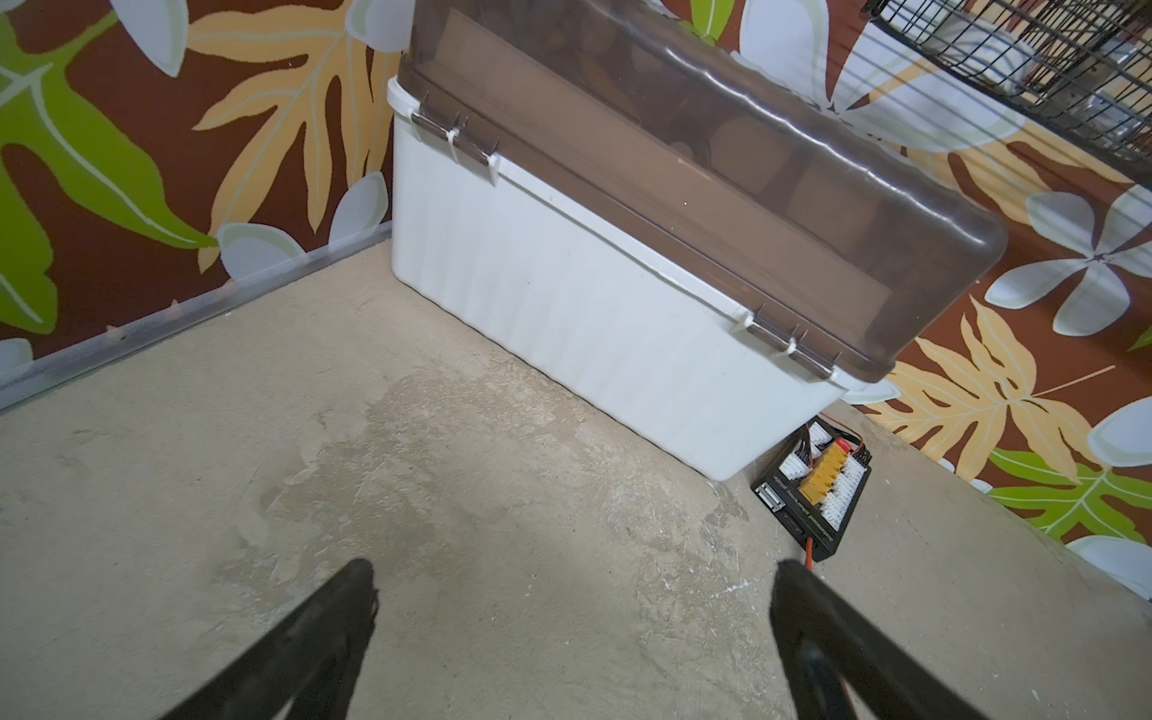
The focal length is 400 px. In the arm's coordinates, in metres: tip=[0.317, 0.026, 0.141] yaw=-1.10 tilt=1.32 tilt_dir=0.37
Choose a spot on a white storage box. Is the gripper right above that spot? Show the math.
White storage box: pixel (561, 299)
Where the gripper would land: (451, 703)
Offset right in the image ≈ 0.016 m
Offset up in the image ≈ 0.185 m
Image right, in the arm's axes = (cos(yaw), sin(yaw)) = (cos(-1.10), sin(-1.10)) = (0.454, -0.891)
Image up, in the arm's axes = (-sin(yaw), cos(yaw)) = (0.891, 0.454)
Move = offset right × image right + offset up × image up = 0.016 × (0.454, -0.891) + 0.185 × (0.891, 0.454) = (0.172, 0.070) m
New position = tip + move = (0.317, 0.026) + (0.172, 0.070) = (0.489, 0.096) m
Distance to move = √(0.172² + 0.070²) = 0.186 m
Lined up (within 0.02 m)? 0.186 ≥ 0.02, so no
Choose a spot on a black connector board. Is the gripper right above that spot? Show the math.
Black connector board: pixel (810, 492)
Where the gripper would land: (451, 703)
Offset right in the image ≈ 0.258 m
Offset up in the image ≈ 0.137 m
Image right, in the arm's axes = (cos(yaw), sin(yaw)) = (cos(-1.10), sin(-1.10)) = (0.454, -0.891)
Image up, in the arm's axes = (-sin(yaw), cos(yaw)) = (0.891, 0.454)
Move = offset right × image right + offset up × image up = 0.258 × (0.454, -0.891) + 0.137 × (0.891, 0.454) = (0.239, -0.168) m
New position = tip + move = (0.317, 0.026) + (0.239, -0.168) = (0.556, -0.142) m
Distance to move = √(0.239² + (-0.168)²) = 0.292 m
Lined up (within 0.02 m)? 0.292 ≥ 0.02, so no
